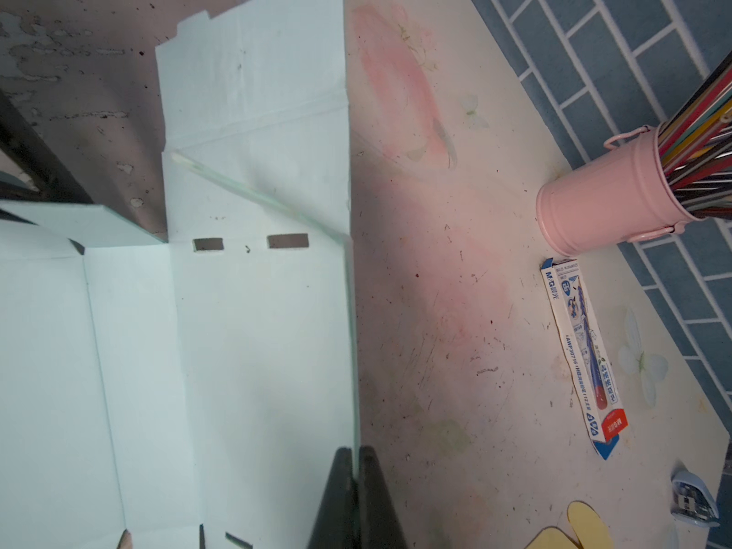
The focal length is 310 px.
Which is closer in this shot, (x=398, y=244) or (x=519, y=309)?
(x=398, y=244)

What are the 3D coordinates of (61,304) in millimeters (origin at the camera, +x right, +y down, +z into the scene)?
(-166, 15, 160)

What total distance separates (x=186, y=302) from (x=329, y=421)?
0.299ft

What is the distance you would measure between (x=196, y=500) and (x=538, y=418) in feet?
1.025

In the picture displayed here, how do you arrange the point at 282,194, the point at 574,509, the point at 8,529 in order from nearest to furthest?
1. the point at 282,194
2. the point at 8,529
3. the point at 574,509

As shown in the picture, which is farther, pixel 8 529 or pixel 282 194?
pixel 8 529

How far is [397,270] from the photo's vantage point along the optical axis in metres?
0.283

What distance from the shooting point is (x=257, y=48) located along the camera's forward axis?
119 mm

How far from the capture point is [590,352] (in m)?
0.355

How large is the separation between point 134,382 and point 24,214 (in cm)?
8.8

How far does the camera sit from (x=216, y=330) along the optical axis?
0.457 ft

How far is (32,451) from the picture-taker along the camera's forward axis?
146 mm

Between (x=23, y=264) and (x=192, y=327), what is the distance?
0.346ft

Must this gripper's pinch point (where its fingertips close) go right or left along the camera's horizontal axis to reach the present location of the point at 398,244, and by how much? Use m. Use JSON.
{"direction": "right", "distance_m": 0.035}

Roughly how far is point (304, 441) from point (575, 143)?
517mm

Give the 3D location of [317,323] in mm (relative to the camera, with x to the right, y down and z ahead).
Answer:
(-18, 17, 111)

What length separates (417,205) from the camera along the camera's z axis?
30.9cm

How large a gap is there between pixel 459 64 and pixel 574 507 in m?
0.471

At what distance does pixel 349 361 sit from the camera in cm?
10.1

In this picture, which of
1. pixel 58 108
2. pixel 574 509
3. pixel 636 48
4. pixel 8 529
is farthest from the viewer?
pixel 636 48

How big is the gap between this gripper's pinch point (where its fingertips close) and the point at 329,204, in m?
0.078

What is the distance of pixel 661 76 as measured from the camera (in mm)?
368

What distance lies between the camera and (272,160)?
0.387ft

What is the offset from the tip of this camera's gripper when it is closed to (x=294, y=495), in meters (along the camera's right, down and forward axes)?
(-0.024, 0.031, 0.031)

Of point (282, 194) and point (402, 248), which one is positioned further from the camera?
point (402, 248)

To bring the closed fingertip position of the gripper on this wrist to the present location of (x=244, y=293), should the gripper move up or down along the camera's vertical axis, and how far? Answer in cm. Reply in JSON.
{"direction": "up", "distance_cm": 4.6}

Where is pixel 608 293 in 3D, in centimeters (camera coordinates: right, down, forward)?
(31.6, 2.3, 42.1)
